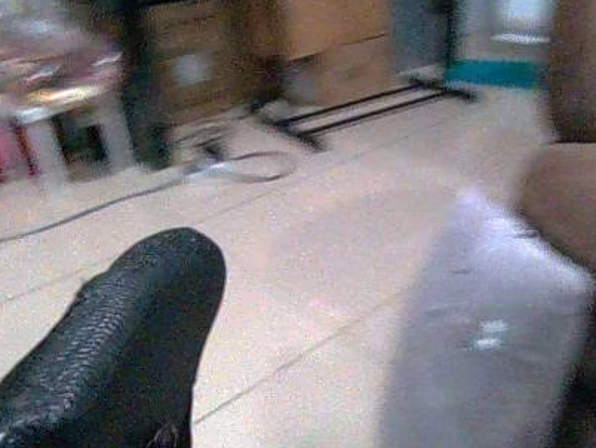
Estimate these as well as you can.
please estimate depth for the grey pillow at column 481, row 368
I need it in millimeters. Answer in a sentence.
That's 574 mm.
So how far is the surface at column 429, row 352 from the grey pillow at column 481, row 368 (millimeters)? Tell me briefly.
Close to 73 mm.
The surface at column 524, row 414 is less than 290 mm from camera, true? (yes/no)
No.
